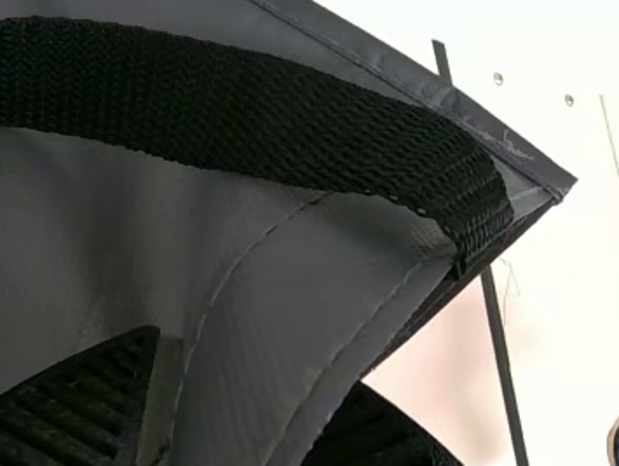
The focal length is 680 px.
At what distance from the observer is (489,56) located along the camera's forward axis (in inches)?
26.69

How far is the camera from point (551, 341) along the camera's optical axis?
63.3cm

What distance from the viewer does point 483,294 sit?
1.902ft

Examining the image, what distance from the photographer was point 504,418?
55.7 centimetres

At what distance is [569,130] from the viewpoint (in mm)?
759

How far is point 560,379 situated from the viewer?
62.8 centimetres

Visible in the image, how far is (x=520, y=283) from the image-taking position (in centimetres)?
62.3

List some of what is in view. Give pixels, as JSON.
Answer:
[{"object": "black handle", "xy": [122, 81]}]

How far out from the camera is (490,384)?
556mm

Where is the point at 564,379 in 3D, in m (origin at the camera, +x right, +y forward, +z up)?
(0.230, 0.631, -0.134)
